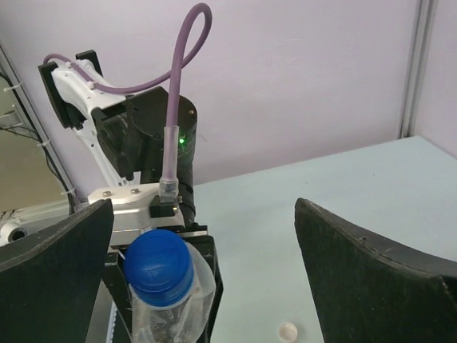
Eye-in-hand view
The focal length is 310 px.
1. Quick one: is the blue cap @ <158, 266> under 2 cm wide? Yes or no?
No.
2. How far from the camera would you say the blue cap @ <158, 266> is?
13.9 cm.
